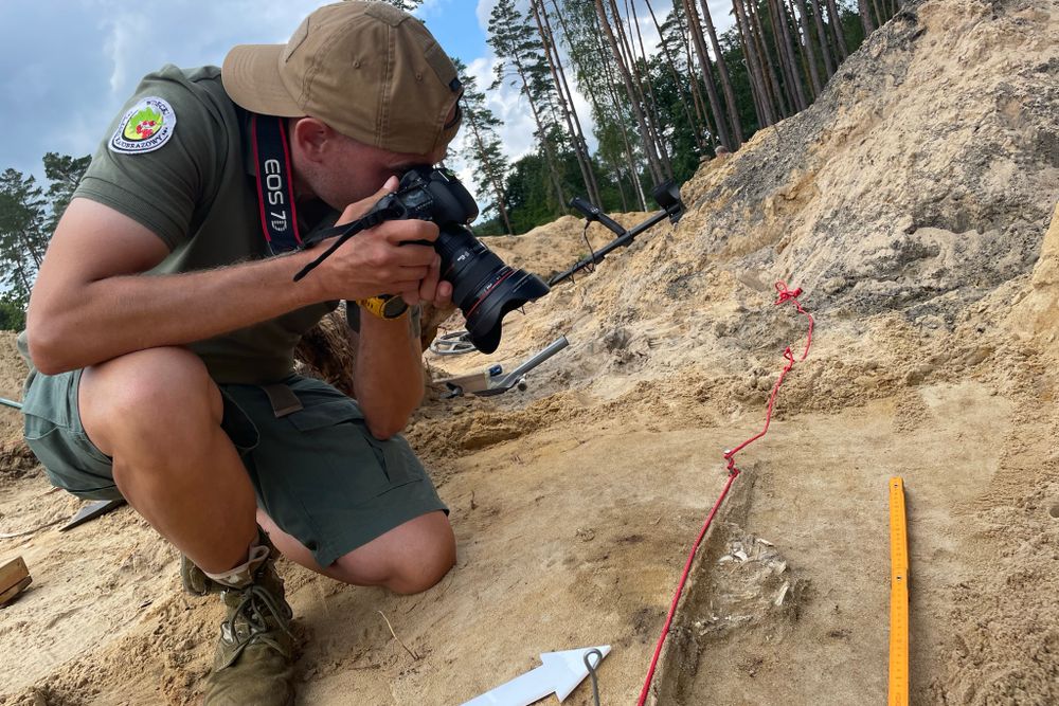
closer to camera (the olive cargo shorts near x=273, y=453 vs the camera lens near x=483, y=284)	The camera lens
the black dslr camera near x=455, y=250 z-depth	82.7 centimeters
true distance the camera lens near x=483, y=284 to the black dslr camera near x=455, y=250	4.7 centimeters
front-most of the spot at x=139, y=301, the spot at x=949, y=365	The spot at x=139, y=301
